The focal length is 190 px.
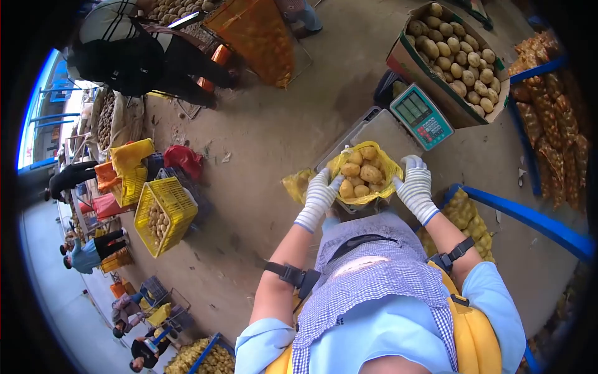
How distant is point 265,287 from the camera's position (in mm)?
326

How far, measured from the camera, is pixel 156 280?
179.6 cm

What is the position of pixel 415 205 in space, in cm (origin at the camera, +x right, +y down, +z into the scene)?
(23.6, 3.0, 37.9)

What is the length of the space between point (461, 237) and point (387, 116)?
49.5 cm

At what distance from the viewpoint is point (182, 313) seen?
173.7 centimetres

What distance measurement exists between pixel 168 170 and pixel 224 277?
1092 mm

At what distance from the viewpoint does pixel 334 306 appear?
215 mm

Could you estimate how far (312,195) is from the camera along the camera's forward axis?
1.415 ft

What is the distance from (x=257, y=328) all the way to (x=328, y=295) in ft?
0.378

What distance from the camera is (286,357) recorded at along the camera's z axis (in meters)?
0.169

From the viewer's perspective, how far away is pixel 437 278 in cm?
20.3

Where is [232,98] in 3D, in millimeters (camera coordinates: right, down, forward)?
(-575, -695, 1217)

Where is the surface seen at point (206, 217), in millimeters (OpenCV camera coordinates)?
(-862, 214, 1416)

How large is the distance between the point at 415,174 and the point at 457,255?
20.2 cm

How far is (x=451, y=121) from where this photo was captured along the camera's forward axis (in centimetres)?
54.4

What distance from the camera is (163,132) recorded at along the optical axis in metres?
1.413

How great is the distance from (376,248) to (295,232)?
0.190 metres

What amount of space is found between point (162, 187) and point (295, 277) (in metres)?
1.148
